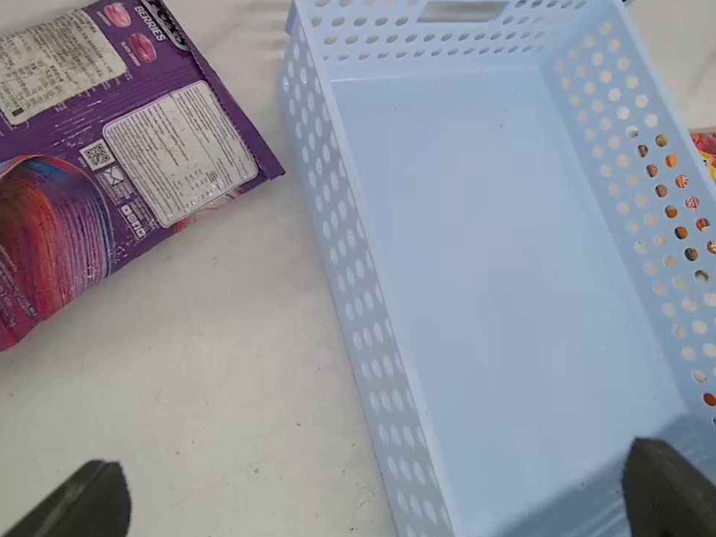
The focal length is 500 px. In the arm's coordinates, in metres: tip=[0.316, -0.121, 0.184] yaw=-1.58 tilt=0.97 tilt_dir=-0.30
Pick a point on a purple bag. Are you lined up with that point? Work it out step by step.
Purple bag: pixel (54, 148)
Spot straight below the gripper: (214, 458)
Offset right in the image ≈ -0.091 m
Offset up in the image ≈ 0.124 m
Image right, in the arm's axes = (cos(yaw), sin(yaw)) = (cos(-1.58), sin(-1.58)) = (-0.009, -1.000)
Image up, in the arm's axes = (-sin(yaw), cos(yaw)) = (1.000, -0.009)
Move = offset right * image right + offset up * image up = -0.091 * (-0.009, -1.000) + 0.124 * (1.000, -0.009) = (0.125, 0.090) m
Goal = tip + move = (0.316, -0.121) + (0.125, 0.090) = (0.441, -0.031) m
Length of the move = sqrt(0.125^2 + 0.090^2) = 0.154 m
Lined up (within 0.02 m)? 0.154 >= 0.02, so no
